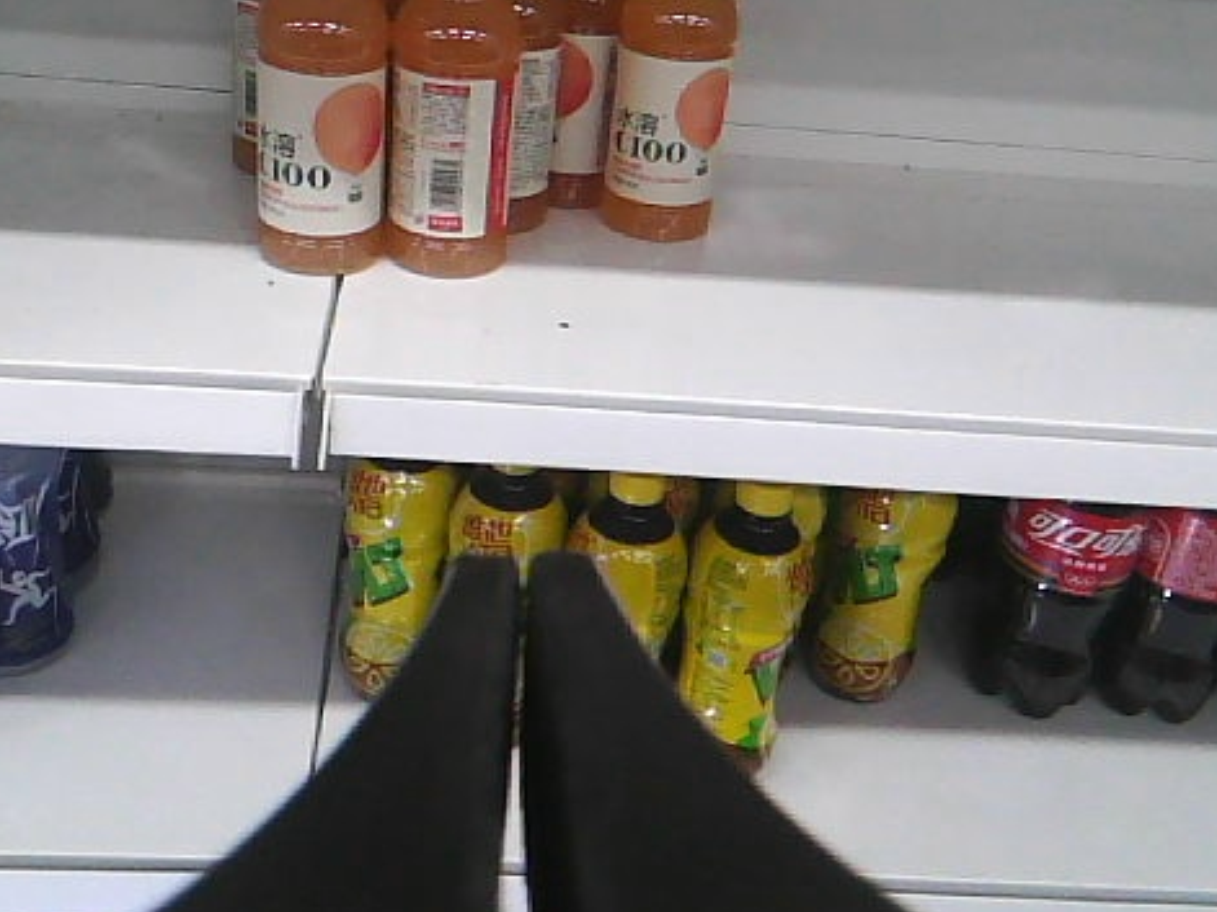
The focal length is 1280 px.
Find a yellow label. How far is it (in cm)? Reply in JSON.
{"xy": [748, 600], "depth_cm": 68.7}
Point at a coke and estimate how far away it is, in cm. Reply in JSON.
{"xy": [1202, 561], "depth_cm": 77.6}
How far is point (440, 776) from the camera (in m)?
0.079
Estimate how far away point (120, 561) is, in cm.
89.1
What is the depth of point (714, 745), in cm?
8.3
